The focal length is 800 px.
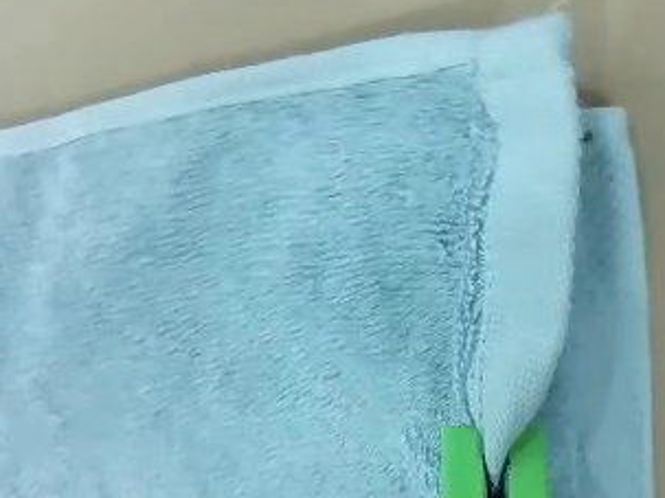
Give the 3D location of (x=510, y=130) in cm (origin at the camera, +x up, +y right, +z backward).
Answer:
(2.1, 3.2, -13.8)

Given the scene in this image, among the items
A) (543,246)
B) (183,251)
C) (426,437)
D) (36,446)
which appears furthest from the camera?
(36,446)

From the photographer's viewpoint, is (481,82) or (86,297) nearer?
(481,82)

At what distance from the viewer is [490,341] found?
0.14m

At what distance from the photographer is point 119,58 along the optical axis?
0.19 metres

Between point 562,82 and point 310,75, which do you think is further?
point 310,75

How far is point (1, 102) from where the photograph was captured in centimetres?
20.4

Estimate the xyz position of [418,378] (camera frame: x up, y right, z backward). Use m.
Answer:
(-0.027, 0.018, -0.164)

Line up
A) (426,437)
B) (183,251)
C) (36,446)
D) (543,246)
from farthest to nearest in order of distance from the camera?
(36,446) > (183,251) > (426,437) > (543,246)

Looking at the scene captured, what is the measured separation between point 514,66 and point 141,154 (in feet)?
0.31

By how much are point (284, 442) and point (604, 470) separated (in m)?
0.07

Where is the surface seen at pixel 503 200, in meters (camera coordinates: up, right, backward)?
(0.009, 0.030, -0.137)

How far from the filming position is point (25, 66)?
199mm

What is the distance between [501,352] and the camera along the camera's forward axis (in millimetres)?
135

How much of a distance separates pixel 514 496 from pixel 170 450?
0.355ft

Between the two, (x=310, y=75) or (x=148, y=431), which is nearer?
(x=310, y=75)

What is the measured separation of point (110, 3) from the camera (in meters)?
0.19

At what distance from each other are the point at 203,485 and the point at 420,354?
0.07m

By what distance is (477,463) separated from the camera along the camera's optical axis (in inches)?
5.05

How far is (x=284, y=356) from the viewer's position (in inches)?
7.11

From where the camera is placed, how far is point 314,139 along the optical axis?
0.558ft

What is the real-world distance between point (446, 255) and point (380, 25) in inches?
2.01
